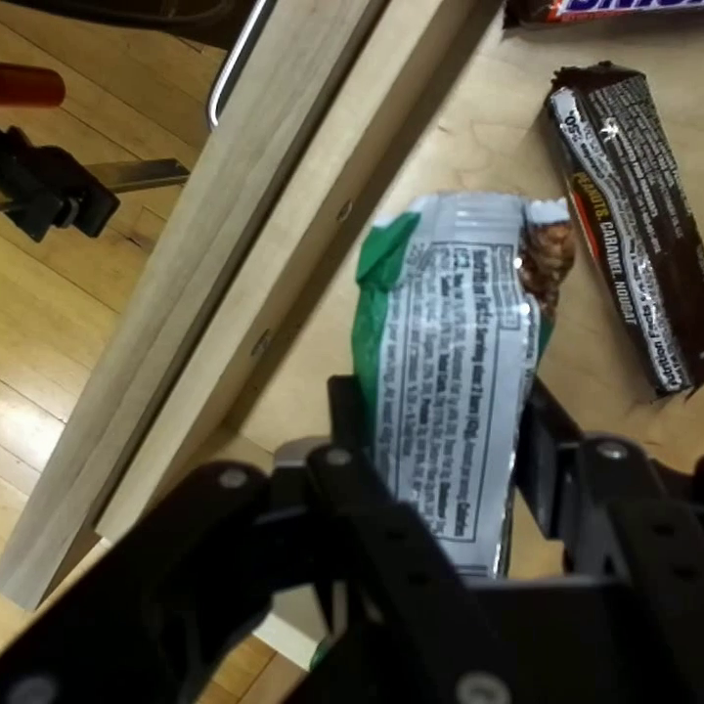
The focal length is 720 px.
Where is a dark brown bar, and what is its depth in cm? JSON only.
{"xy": [640, 226], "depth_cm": 24.2}
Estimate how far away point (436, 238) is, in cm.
15.9
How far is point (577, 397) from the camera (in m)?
0.295
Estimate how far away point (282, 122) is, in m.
0.186
